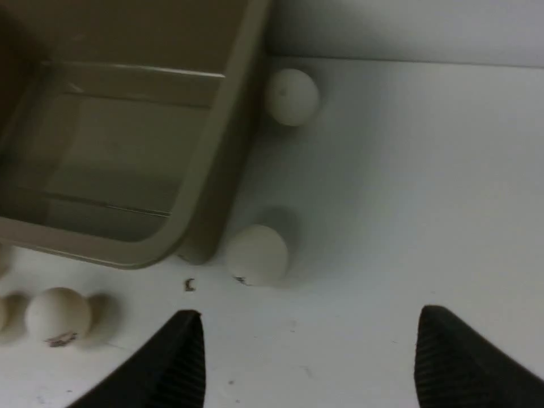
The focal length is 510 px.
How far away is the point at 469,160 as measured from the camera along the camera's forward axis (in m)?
0.342

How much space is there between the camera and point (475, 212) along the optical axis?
1.064 feet

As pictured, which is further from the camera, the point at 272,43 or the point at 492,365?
the point at 272,43

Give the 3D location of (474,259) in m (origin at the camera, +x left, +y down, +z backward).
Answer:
(-0.124, 0.034, -0.311)

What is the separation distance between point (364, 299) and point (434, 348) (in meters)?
0.223

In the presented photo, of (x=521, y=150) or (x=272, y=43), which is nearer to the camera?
(x=521, y=150)

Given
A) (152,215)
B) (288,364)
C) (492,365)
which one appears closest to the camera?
(492,365)

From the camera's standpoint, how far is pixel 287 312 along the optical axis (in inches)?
12.91

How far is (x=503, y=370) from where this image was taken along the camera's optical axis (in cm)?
8.5

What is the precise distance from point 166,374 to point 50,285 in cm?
33.1

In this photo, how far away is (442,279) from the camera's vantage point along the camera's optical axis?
311mm

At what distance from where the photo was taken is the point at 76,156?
413 millimetres

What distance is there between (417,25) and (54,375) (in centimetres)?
35.8

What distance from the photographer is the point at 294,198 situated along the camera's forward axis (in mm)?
364

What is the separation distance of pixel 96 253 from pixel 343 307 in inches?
5.89

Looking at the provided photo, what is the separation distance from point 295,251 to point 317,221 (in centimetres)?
2.5

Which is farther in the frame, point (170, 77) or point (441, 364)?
point (170, 77)

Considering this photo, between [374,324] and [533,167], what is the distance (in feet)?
0.477

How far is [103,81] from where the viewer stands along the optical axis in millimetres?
443

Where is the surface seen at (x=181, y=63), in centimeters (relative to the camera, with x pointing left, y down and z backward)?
(7.3, -11.5, -42.5)

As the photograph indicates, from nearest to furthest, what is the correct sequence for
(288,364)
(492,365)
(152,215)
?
(492,365) < (288,364) < (152,215)

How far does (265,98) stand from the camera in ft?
1.273

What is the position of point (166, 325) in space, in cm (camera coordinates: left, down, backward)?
(2.2, 2.5, -10.7)
